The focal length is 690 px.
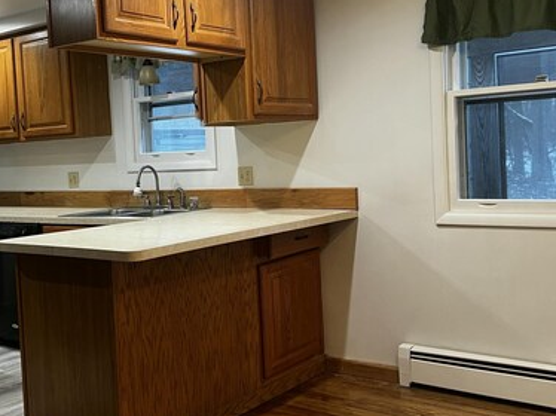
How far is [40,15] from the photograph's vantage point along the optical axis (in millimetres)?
4484

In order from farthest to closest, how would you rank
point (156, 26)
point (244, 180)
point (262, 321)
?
1. point (244, 180)
2. point (262, 321)
3. point (156, 26)

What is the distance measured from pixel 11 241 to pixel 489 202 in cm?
218

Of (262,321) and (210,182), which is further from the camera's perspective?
(210,182)

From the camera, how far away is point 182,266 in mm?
2840

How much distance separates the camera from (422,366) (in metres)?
3.46

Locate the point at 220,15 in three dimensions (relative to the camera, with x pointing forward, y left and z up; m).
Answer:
(3.11, 0.26, 0.89)

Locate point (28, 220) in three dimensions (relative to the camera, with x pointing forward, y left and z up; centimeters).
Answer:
(415, 152, -8)

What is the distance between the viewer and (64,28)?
8.67ft

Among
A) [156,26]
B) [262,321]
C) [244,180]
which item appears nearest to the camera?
[156,26]

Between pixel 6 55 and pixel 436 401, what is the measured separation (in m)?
3.64

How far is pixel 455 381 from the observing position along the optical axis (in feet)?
11.1

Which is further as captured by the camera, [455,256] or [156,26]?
[455,256]

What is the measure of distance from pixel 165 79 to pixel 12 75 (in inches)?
48.0

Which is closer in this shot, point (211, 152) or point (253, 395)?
point (253, 395)

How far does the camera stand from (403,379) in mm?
3523

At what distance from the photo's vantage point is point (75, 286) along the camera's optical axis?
2.65m

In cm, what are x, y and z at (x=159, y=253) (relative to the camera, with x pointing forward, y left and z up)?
(243, 42, -16)

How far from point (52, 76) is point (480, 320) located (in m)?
3.07

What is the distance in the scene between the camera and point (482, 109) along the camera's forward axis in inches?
132

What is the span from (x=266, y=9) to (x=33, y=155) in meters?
2.60

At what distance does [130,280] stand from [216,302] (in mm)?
527

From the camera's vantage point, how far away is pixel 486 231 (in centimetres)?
330
